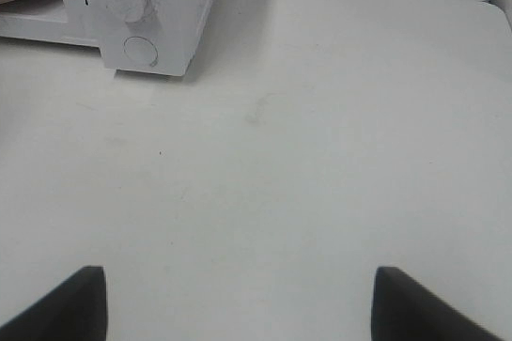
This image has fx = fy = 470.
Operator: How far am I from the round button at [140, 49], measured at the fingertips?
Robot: 425 mm.
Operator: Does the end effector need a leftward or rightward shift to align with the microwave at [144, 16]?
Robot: Left.
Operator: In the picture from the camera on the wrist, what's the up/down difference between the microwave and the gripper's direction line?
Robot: 54 mm up.
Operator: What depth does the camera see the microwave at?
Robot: 464 mm.
